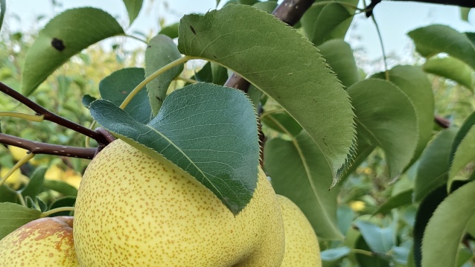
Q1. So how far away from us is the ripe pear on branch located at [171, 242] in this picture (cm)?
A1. 29.6 cm

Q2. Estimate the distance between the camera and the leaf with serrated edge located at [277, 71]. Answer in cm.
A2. 30.1 cm

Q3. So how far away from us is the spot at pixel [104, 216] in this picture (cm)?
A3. 30.7 cm

